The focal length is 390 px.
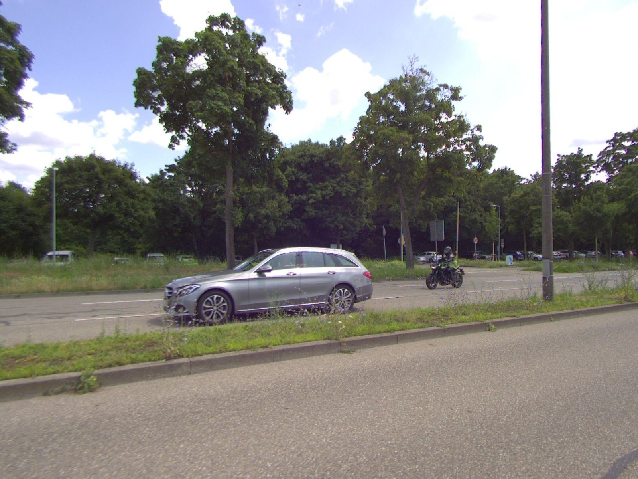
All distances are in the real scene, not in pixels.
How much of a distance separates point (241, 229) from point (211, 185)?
5.22m

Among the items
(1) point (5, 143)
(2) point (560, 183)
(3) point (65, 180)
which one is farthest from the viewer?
(2) point (560, 183)

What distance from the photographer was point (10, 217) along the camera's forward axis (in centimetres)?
3269

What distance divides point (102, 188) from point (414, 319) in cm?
3038

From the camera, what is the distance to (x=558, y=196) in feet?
160

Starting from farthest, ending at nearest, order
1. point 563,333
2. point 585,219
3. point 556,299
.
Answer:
point 585,219
point 556,299
point 563,333

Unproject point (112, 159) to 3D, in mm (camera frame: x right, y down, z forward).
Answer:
(-16157, -6044, 31022)

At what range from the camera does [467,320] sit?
22.1ft

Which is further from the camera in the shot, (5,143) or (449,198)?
(449,198)

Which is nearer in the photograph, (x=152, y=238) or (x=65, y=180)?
(x=65, y=180)

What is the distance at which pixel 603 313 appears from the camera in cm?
838

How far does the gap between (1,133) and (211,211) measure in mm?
26868

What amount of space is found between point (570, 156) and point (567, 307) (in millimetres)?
48700

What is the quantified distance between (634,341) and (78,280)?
16.2m

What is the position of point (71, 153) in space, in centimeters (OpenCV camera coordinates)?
(-2109, -705, 3376)

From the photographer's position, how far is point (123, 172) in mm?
34729

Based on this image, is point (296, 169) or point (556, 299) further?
point (296, 169)

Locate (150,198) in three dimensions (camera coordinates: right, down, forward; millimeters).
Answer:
(-16870, -3958, 39577)

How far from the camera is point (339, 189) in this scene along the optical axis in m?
41.2

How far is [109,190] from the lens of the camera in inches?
1237

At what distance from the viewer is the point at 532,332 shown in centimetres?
657

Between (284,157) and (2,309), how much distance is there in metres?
36.5

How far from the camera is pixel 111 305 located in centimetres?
1025
